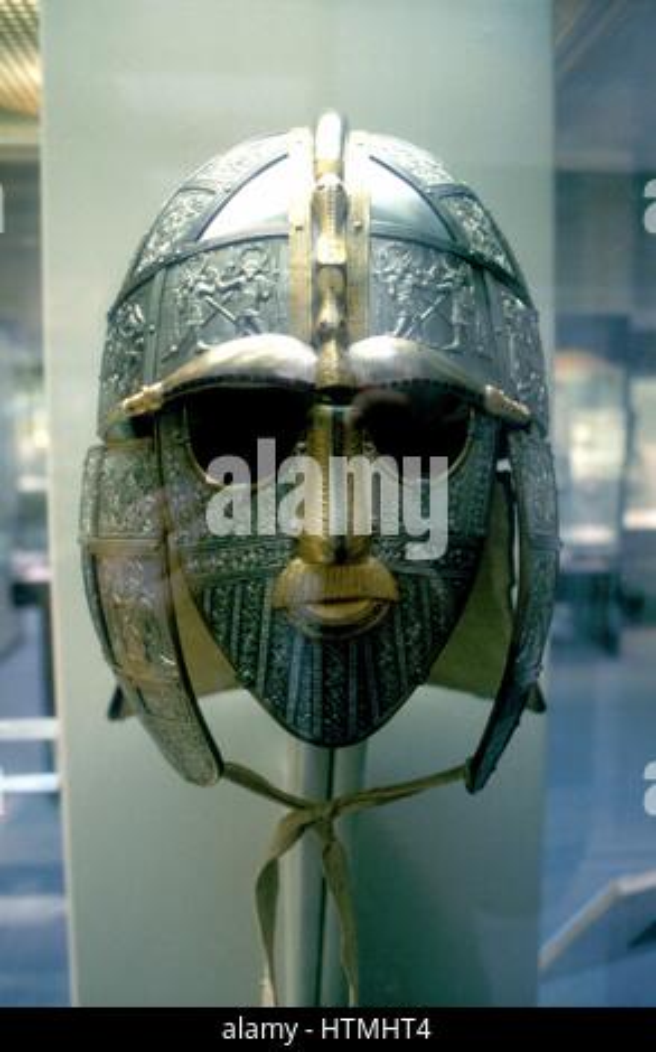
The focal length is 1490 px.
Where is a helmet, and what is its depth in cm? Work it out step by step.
Pixel: (310, 390)
Edge pixels: (310, 739), (330, 115)
Size in pixels = sqrt((330 - 310)^2 + (739 - 115)^2) = 624 px
Actual size ≈ 30.0 cm
Distance from the camera = focal length * actual size / size in pixels = 1490 * 30.0 / 624 = 71.6 cm
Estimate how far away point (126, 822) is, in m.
0.926
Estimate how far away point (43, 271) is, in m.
0.883
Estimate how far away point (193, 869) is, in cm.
94.1
